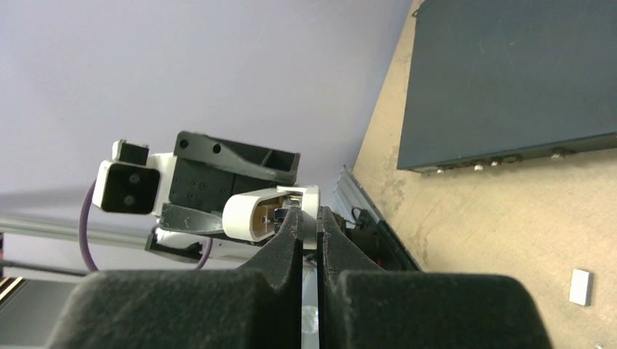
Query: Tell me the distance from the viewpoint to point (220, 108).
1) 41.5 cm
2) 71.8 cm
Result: 2
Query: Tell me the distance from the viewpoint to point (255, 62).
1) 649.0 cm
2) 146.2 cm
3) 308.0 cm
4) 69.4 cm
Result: 4
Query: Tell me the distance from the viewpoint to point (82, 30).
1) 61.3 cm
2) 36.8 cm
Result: 1
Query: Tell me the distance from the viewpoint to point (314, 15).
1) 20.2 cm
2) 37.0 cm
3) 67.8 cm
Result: 3
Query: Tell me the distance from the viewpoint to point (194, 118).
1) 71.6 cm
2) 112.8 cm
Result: 1
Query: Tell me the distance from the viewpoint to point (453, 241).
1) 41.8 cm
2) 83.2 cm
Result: 1
